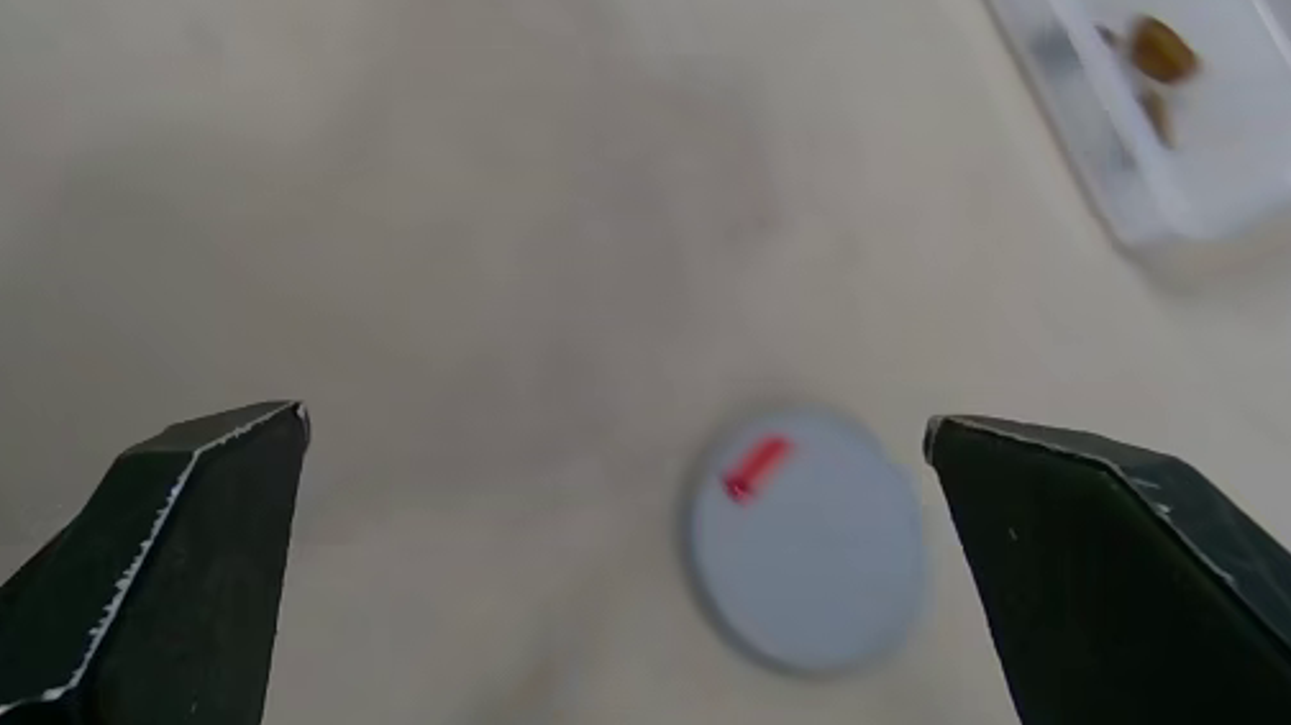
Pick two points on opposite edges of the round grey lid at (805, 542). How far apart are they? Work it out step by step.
True size ≈ 5.2 cm
Edges: (805, 411), (805, 669)
Size in pixels = 669 - 411 = 258 px
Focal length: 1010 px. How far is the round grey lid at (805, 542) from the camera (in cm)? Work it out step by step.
Distance from the camera = focal length · true size / size in pixels = 1010 · 5.2 / 258 = 20.4 cm
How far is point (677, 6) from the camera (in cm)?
24.3
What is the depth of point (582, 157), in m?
0.224
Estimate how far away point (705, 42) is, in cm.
24.1
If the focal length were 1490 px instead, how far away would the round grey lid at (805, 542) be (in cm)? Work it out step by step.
Distance from the camera = focal length · true size / size in pixels = 1490 · 5.2 / 258 = 30.0 cm
